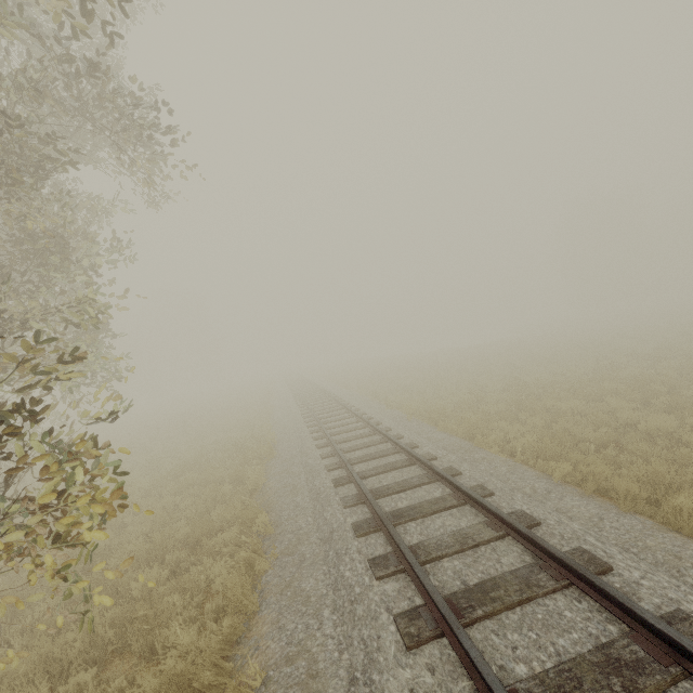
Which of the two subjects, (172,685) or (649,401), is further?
(649,401)

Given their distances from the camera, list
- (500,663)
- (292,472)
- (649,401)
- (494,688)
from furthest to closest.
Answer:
(649,401) → (292,472) → (500,663) → (494,688)

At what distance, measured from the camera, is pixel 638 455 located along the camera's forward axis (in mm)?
7605

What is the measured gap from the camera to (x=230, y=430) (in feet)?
57.6

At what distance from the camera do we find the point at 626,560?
4055 millimetres

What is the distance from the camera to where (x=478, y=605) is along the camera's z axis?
146 inches

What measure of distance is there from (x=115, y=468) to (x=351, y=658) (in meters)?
3.22

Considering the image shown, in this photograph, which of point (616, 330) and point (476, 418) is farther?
point (616, 330)

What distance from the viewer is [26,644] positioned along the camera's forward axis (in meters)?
5.21

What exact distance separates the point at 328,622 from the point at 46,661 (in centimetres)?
426

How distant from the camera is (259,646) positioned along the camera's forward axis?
4.14 metres

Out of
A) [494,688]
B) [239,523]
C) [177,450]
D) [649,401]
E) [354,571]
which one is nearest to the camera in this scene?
[494,688]

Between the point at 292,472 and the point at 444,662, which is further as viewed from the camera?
the point at 292,472

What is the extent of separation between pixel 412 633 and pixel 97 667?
4.47 metres

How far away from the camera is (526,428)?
983cm

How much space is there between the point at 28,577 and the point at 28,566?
825mm

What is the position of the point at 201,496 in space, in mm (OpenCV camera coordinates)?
(-4077, 4230, 9773)

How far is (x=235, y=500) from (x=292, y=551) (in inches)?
135
